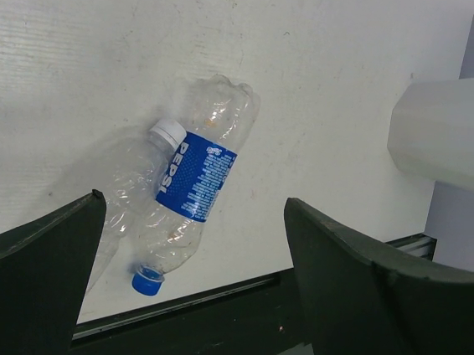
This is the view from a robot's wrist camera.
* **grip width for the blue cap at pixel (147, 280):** 2.9 cm
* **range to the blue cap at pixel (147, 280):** 33.1 cm
